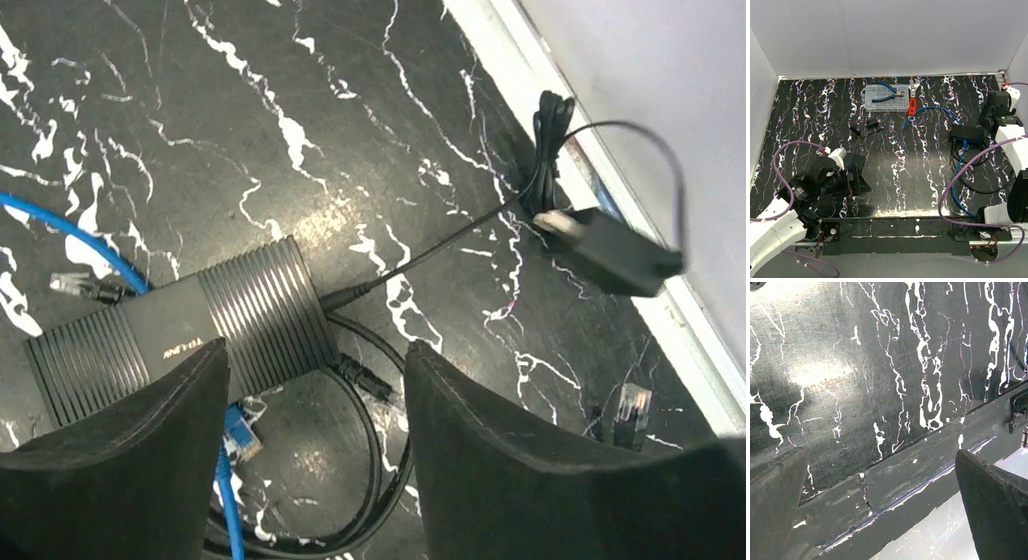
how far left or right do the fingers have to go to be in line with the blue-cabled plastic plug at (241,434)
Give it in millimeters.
left by 41 mm

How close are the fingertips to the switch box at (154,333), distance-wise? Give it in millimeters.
125 mm

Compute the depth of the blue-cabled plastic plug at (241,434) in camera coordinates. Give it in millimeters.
273 mm

